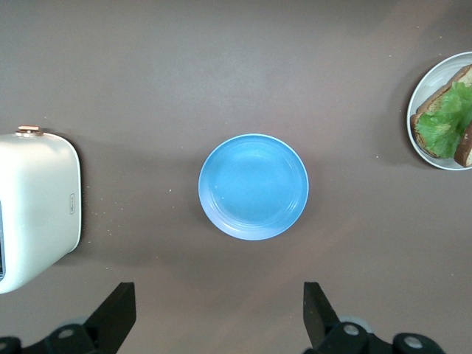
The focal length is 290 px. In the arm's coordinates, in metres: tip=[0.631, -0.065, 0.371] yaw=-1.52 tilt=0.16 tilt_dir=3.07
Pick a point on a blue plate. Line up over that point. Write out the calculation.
Blue plate: at (253, 184)
Where the gripper would land: (236, 164)
Offset right in the image: about 0.030 m
Offset up in the image: about -0.036 m
Image right, in the arm's axes = (cos(yaw), sin(yaw)) = (cos(-1.52), sin(-1.52)) = (0.051, -0.999)
Image up, in the arm's axes = (-sin(yaw), cos(yaw)) = (0.999, 0.051)
Move = offset right * image right + offset up * image up = 0.030 * (0.051, -0.999) + (-0.036) * (0.999, 0.051) = (-0.034, -0.032) m
New position = tip + move = (0.631, -0.065) + (-0.034, -0.032) = (0.597, -0.097) m
Length of the move = sqrt((-0.034)^2 + (-0.032)^2) = 0.047 m
Already lined up (within 0.02 m)? 0.047 >= 0.02, so no
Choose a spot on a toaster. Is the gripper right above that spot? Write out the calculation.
Toaster: at (40, 166)
Where the gripper would land: (236, 164)
Offset right in the image: about -0.289 m
Offset up in the image: about 0.025 m
Image right, in the arm's axes = (cos(yaw), sin(yaw)) = (cos(-1.52), sin(-1.52)) = (0.051, -0.999)
Image up, in the arm's axes = (-sin(yaw), cos(yaw)) = (0.999, 0.051)
Move = offset right * image right + offset up * image up = -0.289 * (0.051, -0.999) + 0.025 * (0.999, 0.051) = (0.010, 0.290) m
New position = tip + move = (0.631, -0.065) + (0.010, 0.290) = (0.641, 0.225) m
Length of the move = sqrt(0.010^2 + 0.290^2) = 0.290 m
Lined up (within 0.02 m)? 0.290 >= 0.02, so no
